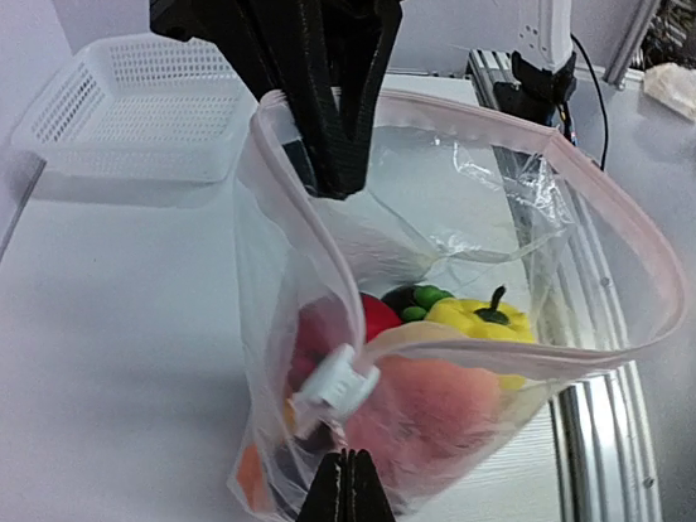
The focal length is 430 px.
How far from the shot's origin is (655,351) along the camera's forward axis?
413 millimetres

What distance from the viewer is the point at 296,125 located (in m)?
0.12

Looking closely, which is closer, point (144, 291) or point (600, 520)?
point (600, 520)

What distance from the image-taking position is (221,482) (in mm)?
352

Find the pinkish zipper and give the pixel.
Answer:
[636,246]

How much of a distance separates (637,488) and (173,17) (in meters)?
0.52

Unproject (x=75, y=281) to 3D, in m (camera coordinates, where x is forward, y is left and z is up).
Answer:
(0.457, 0.337, -0.028)

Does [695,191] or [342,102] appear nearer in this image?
[342,102]

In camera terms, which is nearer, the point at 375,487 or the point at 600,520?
the point at 375,487

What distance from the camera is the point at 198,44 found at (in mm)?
577

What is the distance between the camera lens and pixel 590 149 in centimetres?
58.4

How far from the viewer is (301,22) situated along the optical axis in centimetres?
10.1

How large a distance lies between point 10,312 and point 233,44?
52.5 centimetres

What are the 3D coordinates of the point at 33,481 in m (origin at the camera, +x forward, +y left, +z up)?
(0.330, 0.333, -0.236)

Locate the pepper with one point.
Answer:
(484,317)

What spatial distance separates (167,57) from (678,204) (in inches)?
33.44

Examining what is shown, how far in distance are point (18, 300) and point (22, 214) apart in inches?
6.01

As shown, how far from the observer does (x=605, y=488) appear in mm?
335

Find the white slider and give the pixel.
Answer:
(332, 383)

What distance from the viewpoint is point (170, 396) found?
39.3 centimetres

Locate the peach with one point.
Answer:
[434,421]
